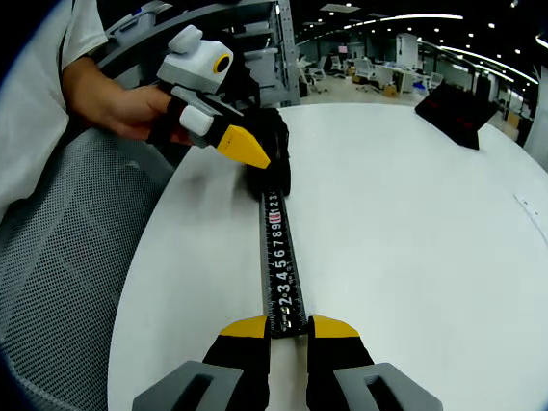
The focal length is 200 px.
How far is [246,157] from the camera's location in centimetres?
18.3

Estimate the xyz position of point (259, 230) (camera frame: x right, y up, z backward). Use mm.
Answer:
(-14, -23, -189)

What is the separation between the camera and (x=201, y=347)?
11.4 centimetres

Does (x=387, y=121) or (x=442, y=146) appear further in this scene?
(x=387, y=121)

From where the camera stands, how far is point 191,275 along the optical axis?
0.533ft

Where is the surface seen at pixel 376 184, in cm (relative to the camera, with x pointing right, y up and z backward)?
(11.9, 2.5, -21.8)

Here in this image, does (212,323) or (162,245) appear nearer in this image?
(212,323)

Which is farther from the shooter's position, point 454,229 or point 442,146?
point 442,146

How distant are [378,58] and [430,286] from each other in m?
5.951

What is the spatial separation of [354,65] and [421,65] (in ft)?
6.323

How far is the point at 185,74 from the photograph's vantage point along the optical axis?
0.547 ft

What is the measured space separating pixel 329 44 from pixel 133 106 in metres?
5.697

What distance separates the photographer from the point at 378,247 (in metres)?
0.157

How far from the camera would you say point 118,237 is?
20.5 cm

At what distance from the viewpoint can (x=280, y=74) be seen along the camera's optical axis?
3.427 feet

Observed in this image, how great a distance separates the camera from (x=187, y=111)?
16.6 centimetres

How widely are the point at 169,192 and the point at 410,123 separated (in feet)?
1.656

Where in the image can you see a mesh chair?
(66, 288)
